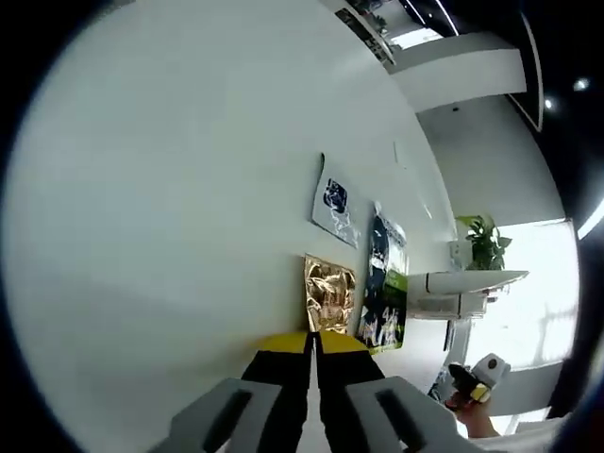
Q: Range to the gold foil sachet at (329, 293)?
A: I'd estimate 13.4 cm.
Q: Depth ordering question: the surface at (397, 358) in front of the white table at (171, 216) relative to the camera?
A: no
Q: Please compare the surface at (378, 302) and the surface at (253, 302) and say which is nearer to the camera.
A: The surface at (253, 302) is closest.
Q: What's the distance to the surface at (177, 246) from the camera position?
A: The camera is 7.5 cm from the surface at (177, 246).
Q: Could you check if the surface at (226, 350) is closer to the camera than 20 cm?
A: yes
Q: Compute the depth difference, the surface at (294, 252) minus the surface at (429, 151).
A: Approximately -64.9 cm.
